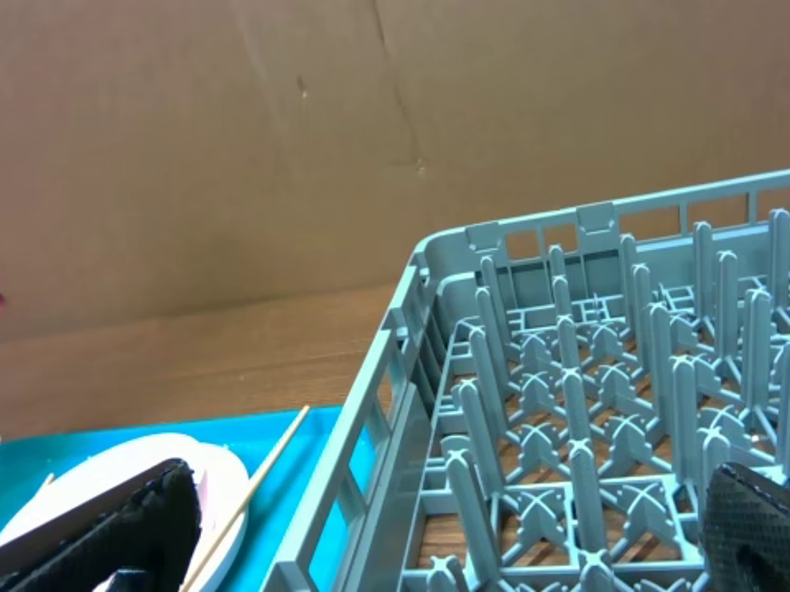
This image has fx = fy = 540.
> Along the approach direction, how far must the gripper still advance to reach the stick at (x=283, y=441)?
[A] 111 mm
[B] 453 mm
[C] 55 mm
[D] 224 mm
D
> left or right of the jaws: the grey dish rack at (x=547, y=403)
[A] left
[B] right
B
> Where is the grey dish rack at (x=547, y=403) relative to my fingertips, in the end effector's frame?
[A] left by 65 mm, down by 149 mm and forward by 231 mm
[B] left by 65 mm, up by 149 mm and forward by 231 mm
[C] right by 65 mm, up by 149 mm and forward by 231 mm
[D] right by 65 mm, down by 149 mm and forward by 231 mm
D
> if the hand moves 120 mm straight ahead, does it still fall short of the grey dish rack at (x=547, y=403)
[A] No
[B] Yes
B
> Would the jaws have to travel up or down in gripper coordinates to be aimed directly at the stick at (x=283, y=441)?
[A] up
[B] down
B
